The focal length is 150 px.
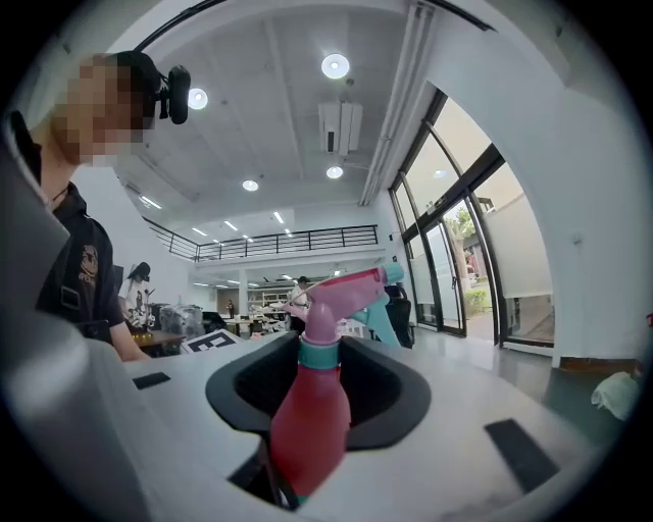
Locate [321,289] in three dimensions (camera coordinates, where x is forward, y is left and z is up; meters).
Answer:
(0.108, 0.000, -0.021)

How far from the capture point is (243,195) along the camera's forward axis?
4.878 m

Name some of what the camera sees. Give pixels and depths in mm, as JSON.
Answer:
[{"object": "teal collar", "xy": [318, 351], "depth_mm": 85}]

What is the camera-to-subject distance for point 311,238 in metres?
5.255

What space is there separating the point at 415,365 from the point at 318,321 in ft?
0.195

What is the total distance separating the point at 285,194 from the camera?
16.197 feet

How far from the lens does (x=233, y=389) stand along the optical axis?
0.133ft

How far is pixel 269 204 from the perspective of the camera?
488.9 cm

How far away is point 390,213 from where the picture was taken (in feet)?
13.617

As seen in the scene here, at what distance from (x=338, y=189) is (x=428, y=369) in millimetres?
5593

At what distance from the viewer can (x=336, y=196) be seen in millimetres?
5047

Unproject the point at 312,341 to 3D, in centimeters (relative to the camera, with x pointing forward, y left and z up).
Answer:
(8.8, 0.6, -5.1)

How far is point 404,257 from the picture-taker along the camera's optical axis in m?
3.875
